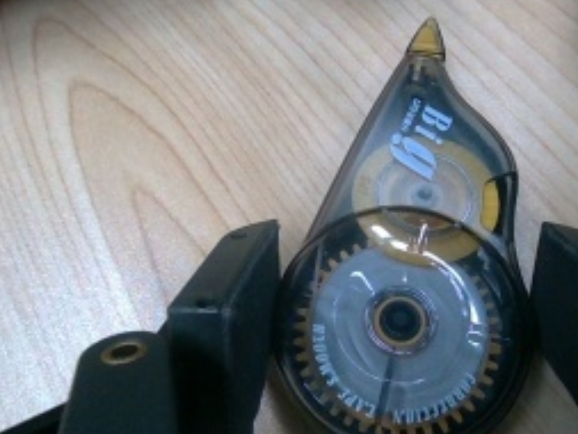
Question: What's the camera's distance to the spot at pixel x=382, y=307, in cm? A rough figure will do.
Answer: about 8 cm

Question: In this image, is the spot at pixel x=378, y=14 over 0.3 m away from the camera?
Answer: no

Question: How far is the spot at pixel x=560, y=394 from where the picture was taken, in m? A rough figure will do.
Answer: about 0.09 m

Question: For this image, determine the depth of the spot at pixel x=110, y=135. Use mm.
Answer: about 135 mm

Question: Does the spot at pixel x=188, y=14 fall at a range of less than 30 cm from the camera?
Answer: yes

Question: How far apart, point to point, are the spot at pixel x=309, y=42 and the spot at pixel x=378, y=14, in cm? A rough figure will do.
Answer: about 2 cm

